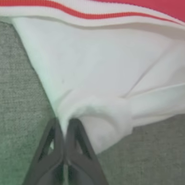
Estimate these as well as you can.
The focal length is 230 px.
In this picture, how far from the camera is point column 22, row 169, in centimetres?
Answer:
11.5 cm
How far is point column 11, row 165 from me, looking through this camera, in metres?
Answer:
0.114 m
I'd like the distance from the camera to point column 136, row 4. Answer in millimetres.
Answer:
152 mm
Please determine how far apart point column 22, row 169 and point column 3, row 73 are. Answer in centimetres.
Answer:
5.1 cm
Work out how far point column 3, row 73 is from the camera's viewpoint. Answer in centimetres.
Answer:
12.3 cm
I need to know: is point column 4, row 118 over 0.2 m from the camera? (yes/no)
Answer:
No
